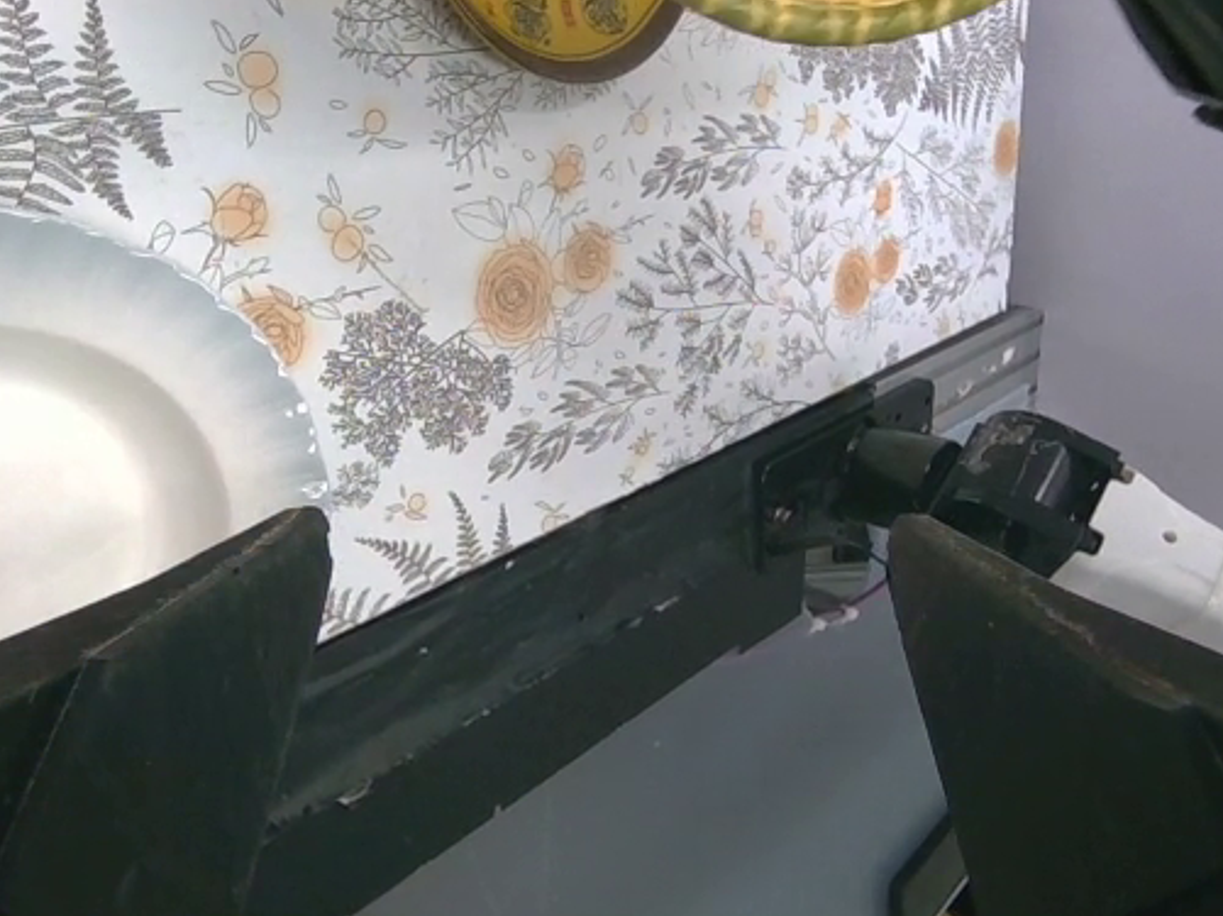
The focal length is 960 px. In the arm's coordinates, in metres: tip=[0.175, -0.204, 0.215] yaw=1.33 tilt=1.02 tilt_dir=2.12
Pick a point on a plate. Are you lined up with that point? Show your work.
Plate: at (74, 418)
Where the gripper would land if lowered straight down: (149, 386)
Error right in the picture: about -0.013 m
Error up in the picture: about -0.010 m
Picture right, in the arm's axes = (cos(yaw), sin(yaw)) = (cos(1.33), sin(1.33)) = (0.238, 0.971)
Picture up, in the arm's axes = (-sin(yaw), cos(yaw)) = (-0.971, 0.238)
Move = error right * picture right + error up * picture up = -0.013 * (0.238, 0.971) + (-0.010) * (-0.971, 0.238) = (0.007, -0.015) m
Target = tip + move = (0.175, -0.204) + (0.007, -0.015) = (0.182, -0.219) m
Distance to move = sqrt(0.007^2 + (-0.015)^2) = 0.017 m
Lined up (within 0.02 m)? 0.017 < 0.02, so yes
